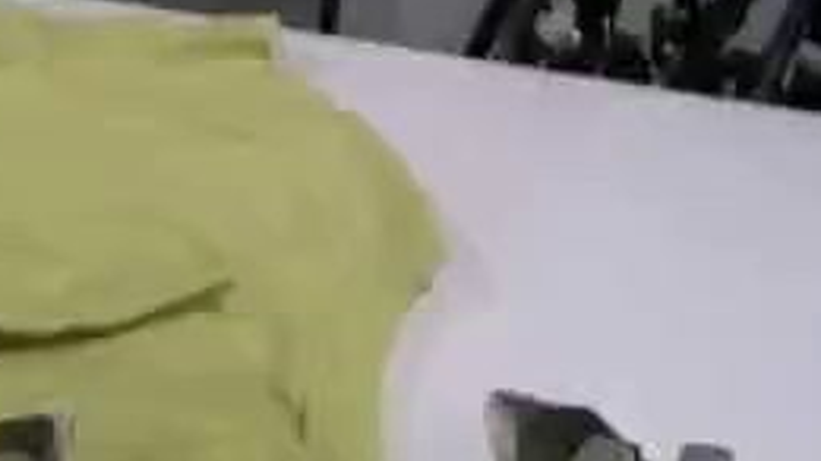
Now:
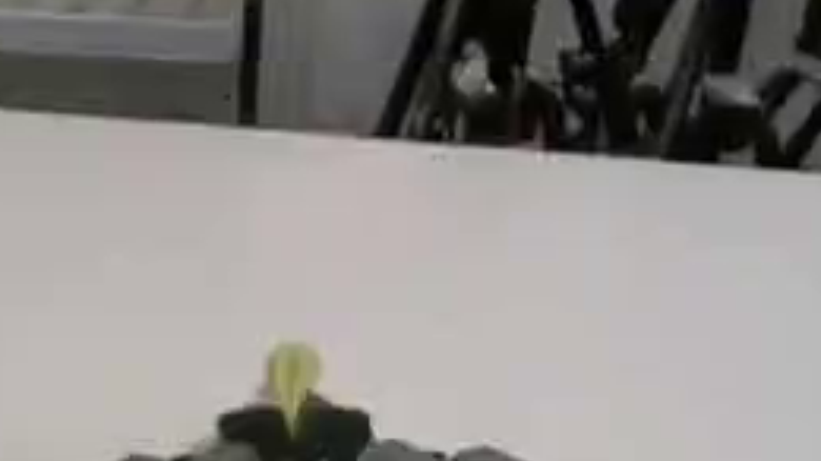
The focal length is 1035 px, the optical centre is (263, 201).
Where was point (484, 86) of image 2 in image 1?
[569, 36]
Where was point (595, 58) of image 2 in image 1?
[689, 15]
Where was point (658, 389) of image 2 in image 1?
[741, 327]
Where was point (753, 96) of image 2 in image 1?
out of view
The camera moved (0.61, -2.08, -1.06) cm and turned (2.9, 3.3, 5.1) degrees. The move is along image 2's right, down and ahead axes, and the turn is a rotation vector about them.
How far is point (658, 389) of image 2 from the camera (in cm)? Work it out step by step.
In image 1: (741, 327)
Lens distortion: small
Corrected for the turn = (741, 327) rotated by (-2.9, -3.3, -5.1) degrees = (685, 337)
Disparity in y = 337 − 389 = -52 px
Pixels from centre = 337 − 201 = 136 px
Depth = (focal length × move down − pixels from centre × move ahead) / disparity = (1035 × (-2.08) − 136 × (-1.06)) / (-52) = (-2152.8 − (-144.16)) / (-52) = -2008.64 / (-52) = 38.6 cm
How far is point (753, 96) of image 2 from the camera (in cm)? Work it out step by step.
In image 1: out of view, so can't triangulate
Estimated depth ≈ 119.5 cm
